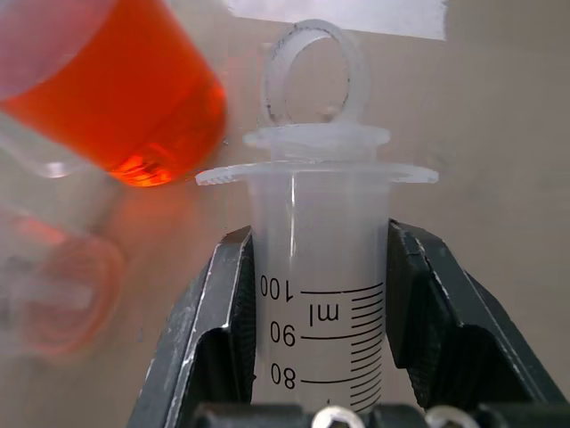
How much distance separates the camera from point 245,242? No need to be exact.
8 centimeters
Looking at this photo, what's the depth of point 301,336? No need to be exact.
8 centimeters
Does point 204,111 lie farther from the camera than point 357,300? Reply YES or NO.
YES
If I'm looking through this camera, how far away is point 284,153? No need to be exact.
9 centimeters
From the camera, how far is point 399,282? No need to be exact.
8 centimeters
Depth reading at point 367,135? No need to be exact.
8 centimeters
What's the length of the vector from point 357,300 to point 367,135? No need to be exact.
4 centimeters
